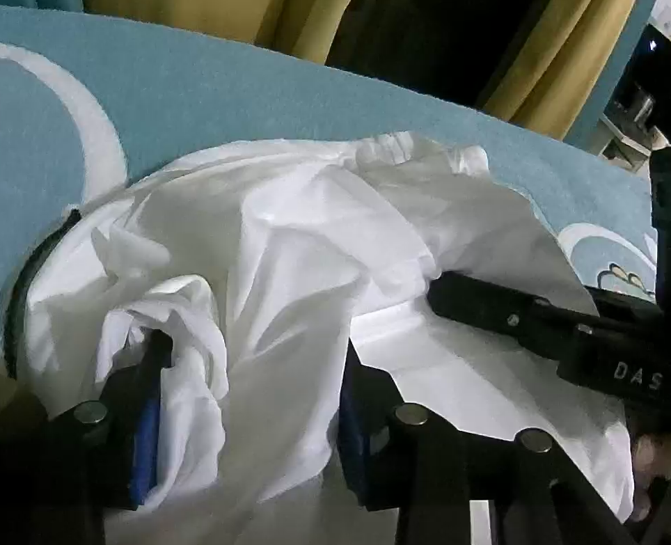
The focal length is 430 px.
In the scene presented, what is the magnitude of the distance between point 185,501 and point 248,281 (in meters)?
0.07

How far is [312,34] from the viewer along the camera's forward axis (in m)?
0.37

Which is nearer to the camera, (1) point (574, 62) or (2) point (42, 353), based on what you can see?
(2) point (42, 353)

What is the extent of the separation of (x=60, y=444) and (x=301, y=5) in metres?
0.42

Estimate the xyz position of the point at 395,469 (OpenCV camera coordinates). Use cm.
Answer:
(1.3, 3.7, 7.5)

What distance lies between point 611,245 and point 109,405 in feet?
1.69

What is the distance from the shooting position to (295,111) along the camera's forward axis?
305 millimetres

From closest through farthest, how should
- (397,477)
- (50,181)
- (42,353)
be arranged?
(397,477)
(42,353)
(50,181)

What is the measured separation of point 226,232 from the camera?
0.14m

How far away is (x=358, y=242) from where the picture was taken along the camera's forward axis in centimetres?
16.6

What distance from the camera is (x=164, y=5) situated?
0.32m

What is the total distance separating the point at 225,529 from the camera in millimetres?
86

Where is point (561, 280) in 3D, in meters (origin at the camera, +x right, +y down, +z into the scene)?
(0.104, 0.006, 0.178)

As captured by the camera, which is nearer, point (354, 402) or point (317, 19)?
point (354, 402)

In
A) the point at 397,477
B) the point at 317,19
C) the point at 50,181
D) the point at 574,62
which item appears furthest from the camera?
the point at 574,62

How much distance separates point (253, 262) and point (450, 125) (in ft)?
1.16

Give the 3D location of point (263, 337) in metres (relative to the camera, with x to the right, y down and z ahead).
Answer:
(-0.020, 0.018, 0.118)

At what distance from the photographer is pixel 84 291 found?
5.04 inches

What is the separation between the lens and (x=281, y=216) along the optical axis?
0.15 metres

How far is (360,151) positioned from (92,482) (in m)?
0.19

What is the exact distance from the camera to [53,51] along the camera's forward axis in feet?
0.75

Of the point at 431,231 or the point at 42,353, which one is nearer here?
the point at 42,353

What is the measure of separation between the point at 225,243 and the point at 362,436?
0.08 m
